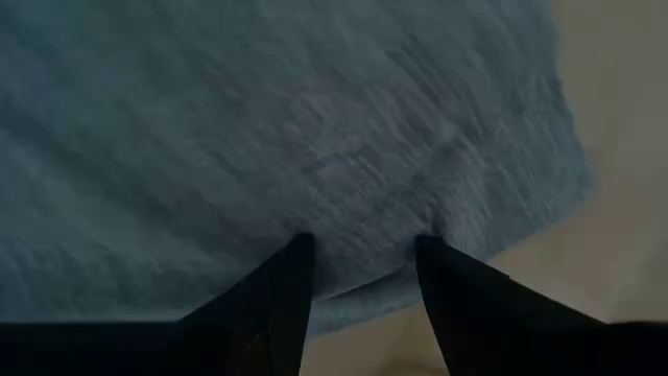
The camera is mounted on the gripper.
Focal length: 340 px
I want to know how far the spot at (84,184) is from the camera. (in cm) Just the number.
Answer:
9.1
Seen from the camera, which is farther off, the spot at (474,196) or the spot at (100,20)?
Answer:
spot at (474,196)
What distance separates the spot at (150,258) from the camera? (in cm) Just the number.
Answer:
10.2
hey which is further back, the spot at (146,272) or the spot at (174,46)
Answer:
spot at (146,272)
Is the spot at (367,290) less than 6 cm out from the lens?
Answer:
no
